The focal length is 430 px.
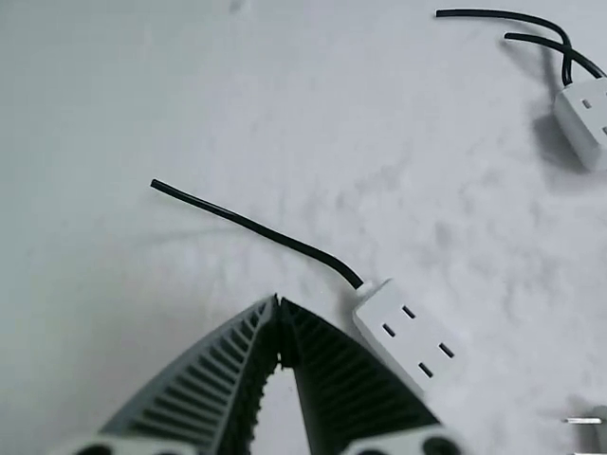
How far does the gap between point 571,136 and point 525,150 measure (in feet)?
0.074

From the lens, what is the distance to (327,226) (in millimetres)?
237

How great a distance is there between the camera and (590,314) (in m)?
0.194

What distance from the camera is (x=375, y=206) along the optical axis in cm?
23.7

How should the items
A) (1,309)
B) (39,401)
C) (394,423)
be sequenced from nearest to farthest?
(394,423)
(39,401)
(1,309)

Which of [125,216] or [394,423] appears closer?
[394,423]

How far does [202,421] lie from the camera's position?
0.081 m

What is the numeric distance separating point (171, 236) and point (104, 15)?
0.767 ft

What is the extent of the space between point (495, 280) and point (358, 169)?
0.095 m

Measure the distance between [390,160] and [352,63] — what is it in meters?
0.085

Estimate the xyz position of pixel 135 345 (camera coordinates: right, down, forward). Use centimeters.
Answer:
(-8.7, 6.1, 22.3)

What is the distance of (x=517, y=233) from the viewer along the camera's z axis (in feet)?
0.713

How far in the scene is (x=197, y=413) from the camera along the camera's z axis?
0.271ft

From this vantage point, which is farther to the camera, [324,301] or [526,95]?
[526,95]

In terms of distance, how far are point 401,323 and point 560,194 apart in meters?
0.114

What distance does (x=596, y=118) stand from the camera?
21.8 cm

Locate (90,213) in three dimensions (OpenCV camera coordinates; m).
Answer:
(-0.132, -0.009, 0.267)

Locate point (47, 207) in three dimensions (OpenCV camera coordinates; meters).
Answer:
(-0.164, -0.013, 0.275)

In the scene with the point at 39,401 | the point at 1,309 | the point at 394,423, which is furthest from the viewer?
the point at 1,309

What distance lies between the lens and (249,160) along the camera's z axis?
0.874ft

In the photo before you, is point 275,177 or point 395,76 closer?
point 275,177

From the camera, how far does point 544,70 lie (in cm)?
26.1

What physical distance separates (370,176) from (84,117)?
0.692ft
